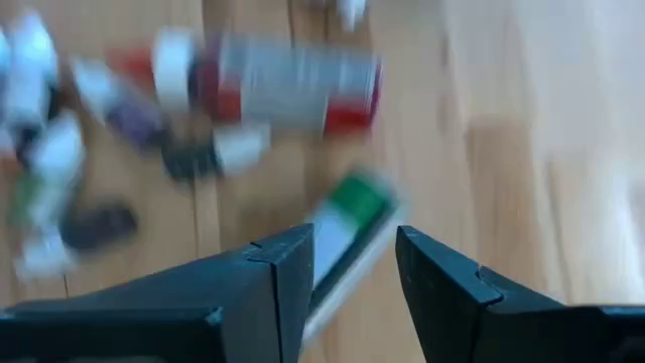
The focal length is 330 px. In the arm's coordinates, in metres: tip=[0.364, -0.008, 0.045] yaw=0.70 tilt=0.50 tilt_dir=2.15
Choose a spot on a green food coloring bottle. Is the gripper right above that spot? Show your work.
Green food coloring bottle: pixel (347, 218)
Going straight down, the gripper lands at: (345, 235)
Error right in the image ~ 0.001 m
Error up in the image ~ 0.007 m
Image right, in the arm's axes = (cos(yaw), sin(yaw)) = (cos(0.70), sin(0.70)) = (0.765, 0.644)
Image up, in the arm's axes = (-sin(yaw), cos(yaw)) = (-0.644, 0.765)
Move = error right * image right + error up * image up = 0.001 * (0.765, 0.644) + 0.007 * (-0.644, 0.765) = (-0.004, 0.006) m
Goal = tip + move = (0.364, -0.008) + (-0.004, 0.006) = (0.360, -0.002) m
Distance to move = sqrt((-0.004)**2 + 0.006**2) = 0.007 m
Lined up (within 0.02 m)? 0.007 < 0.02, so yes
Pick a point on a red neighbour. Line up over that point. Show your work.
Red neighbour: pixel (272, 82)
Going straight down, the gripper lands at: (345, 235)
Error right in the image ~ -0.032 m
Error up in the image ~ 0.064 m
Image right, in the arm's axes = (cos(yaw), sin(yaw)) = (cos(0.70), sin(0.70)) = (0.765, 0.644)
Image up, in the arm's axes = (-sin(yaw), cos(yaw)) = (-0.644, 0.765)
Move = error right * image right + error up * image up = -0.032 * (0.765, 0.644) + 0.064 * (-0.644, 0.765) = (-0.066, 0.028) m
Goal = tip + move = (0.364, -0.008) + (-0.066, 0.028) = (0.298, 0.020) m
Distance to move = sqrt((-0.066)**2 + 0.028**2) = 0.072 m
Lined up before moving (within 0.02 m)? 0.072 >= 0.02, so no
